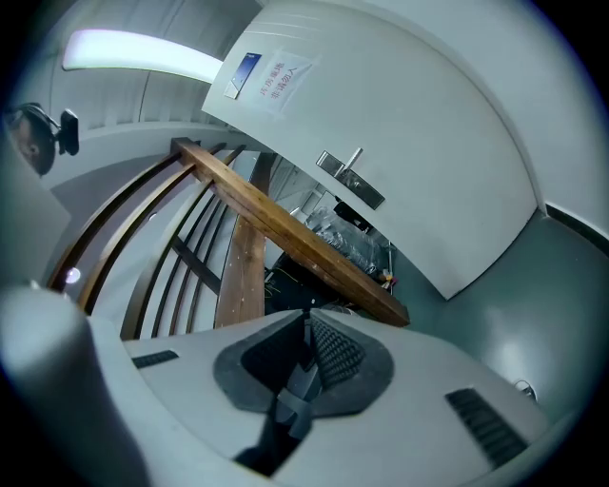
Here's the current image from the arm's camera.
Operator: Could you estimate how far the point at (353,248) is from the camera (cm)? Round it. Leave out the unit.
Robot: 138
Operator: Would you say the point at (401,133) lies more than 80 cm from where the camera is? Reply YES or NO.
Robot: NO
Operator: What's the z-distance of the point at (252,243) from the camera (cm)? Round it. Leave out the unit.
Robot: 82
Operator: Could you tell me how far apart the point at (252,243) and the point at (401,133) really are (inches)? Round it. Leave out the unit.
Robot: 36
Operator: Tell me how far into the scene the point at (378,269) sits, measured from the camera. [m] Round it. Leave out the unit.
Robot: 1.39
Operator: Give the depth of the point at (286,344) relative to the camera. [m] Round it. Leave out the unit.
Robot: 0.08
